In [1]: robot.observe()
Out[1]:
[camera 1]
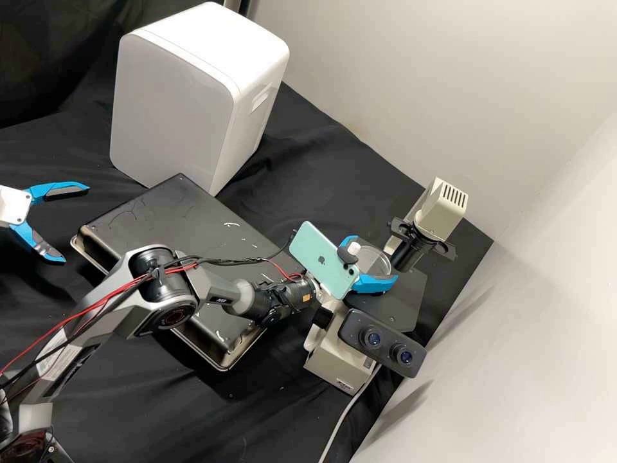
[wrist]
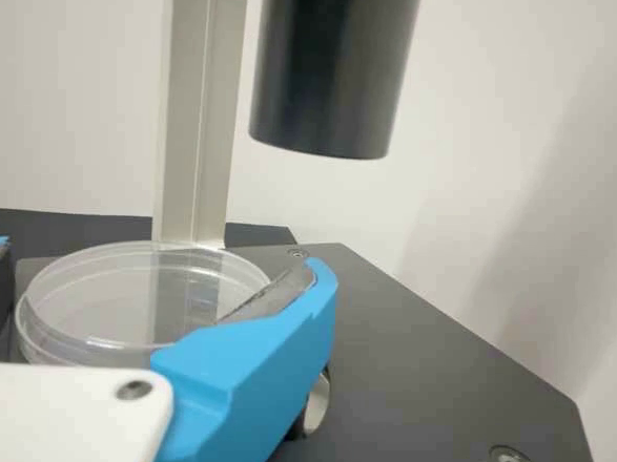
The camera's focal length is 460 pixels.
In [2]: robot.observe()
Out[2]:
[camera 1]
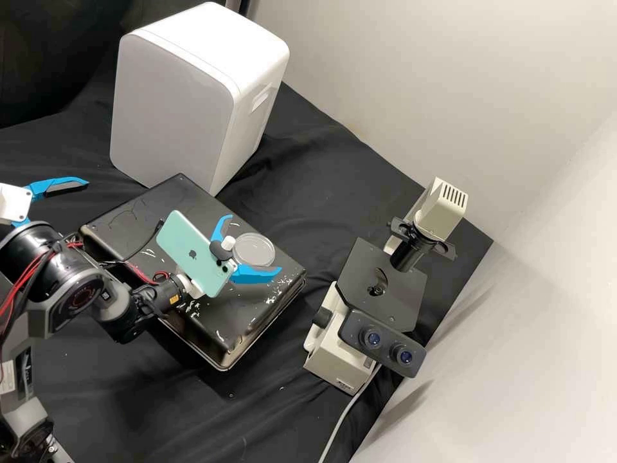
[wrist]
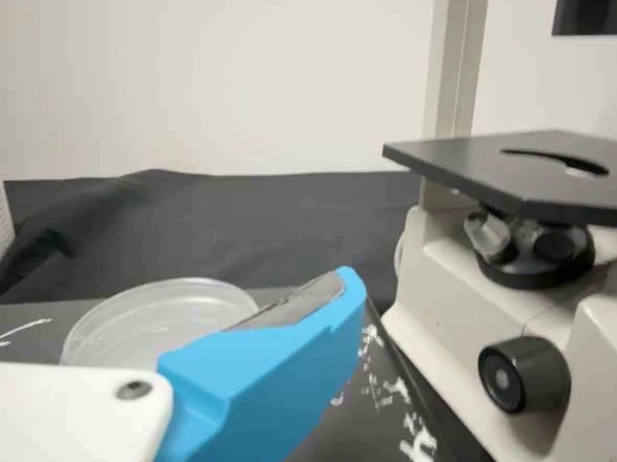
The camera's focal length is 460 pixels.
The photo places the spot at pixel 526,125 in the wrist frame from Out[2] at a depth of 87.8 cm.
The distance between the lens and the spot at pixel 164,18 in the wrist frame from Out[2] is 84.5 cm.
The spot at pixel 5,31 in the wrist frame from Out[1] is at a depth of 53.4 cm.
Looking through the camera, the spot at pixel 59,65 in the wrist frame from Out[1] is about 55.3 cm away.
